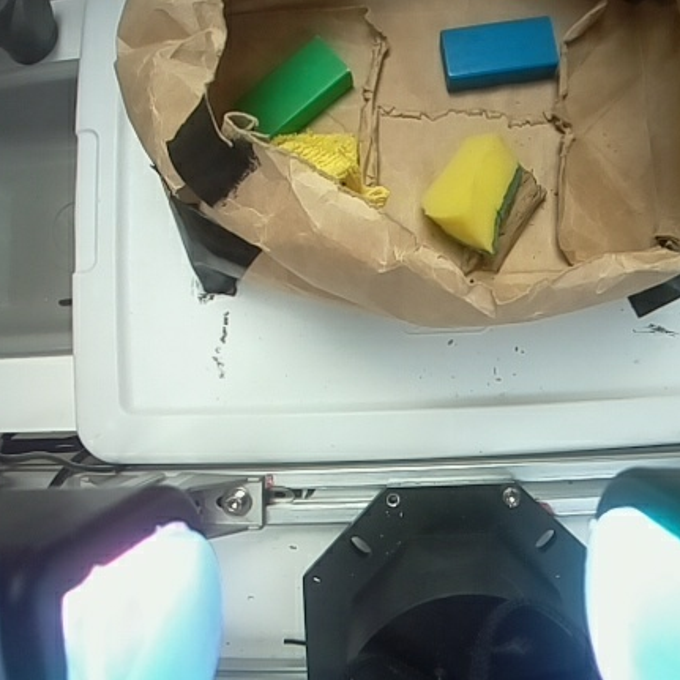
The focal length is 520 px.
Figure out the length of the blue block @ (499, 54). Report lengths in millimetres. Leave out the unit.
63

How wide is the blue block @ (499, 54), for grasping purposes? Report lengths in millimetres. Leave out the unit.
34

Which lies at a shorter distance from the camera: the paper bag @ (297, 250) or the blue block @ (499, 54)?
paper bag

